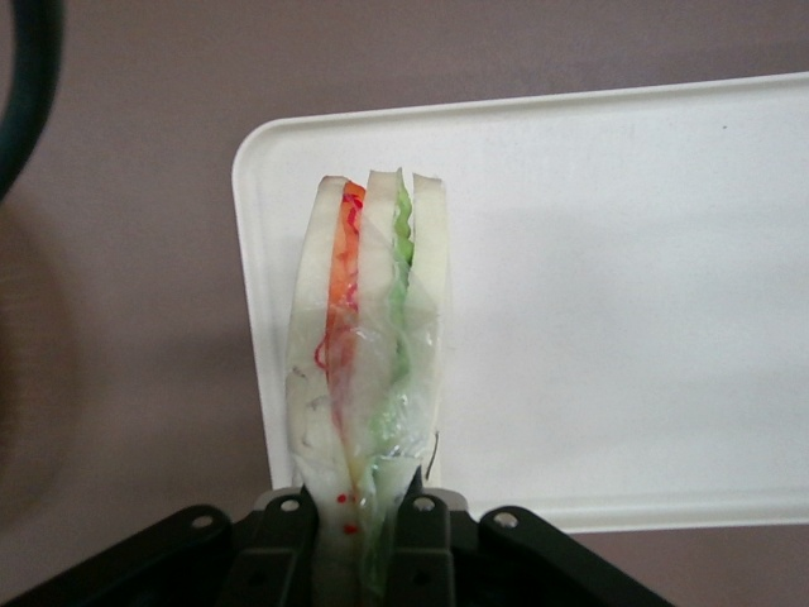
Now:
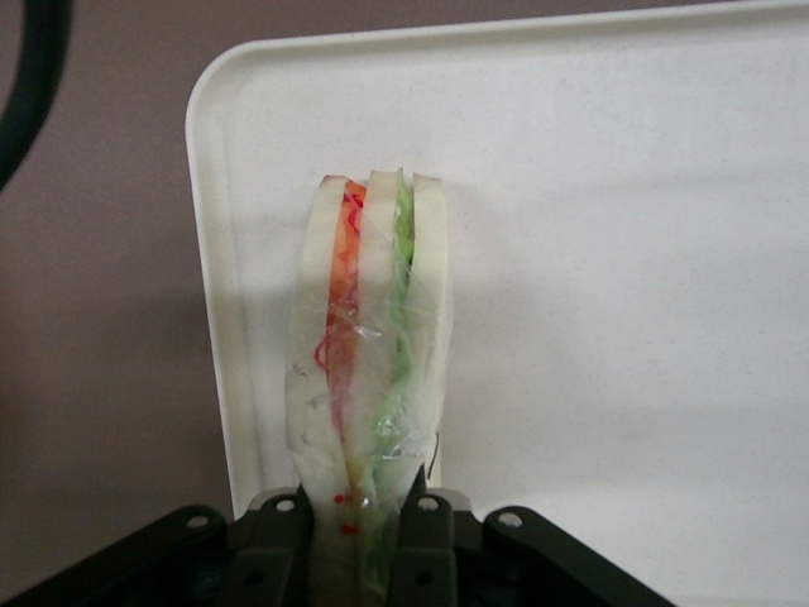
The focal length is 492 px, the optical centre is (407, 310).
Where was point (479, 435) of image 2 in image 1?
[445, 387]
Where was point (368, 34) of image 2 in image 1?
[357, 112]
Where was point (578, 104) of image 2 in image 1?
[499, 154]
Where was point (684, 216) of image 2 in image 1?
[574, 226]
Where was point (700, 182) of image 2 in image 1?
[583, 203]
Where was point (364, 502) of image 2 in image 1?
moved
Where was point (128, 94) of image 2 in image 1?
[186, 153]
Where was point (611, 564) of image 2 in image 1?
on the gripper
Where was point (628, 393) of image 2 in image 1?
[547, 351]
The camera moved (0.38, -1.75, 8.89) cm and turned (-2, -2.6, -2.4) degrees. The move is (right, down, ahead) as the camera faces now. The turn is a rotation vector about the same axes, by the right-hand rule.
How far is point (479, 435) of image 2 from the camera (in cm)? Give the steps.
Same point in image 1: (445, 387)
Lens distortion: small
Corrected for the turn = (445, 387) rotated by (2, 2.6, 2.4) degrees = (464, 372)
Shift in y = 372 - 435 = -63 px
Pixels from centre = 372 - 310 = 62 px
Depth = (focal length × move down - pixels from centre × move ahead) / shift = (492 × (-1.75) - 62 × 8.89) / (-63) = (-861 - 551.18) / (-63) = -1412.18 / (-63) = 22.4 cm
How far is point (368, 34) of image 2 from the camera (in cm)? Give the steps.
Same point in image 1: (357, 112)
Lens distortion: small
Corrected for the turn = (357, 112) rotated by (2, 2.6, 2.4) degrees = (388, 91)
Shift in y = 91 - 34 = 57 px
Pixels from centre = 91 - 310 = -219 px
Depth = (focal length × move down - pixels from centre × move ahead) / shift = (492 × (-1.75) - (-219) × 8.89) / 57 = (-861 - (-1946.91)) / 57 = 1085.91 / 57 = 19.1 cm
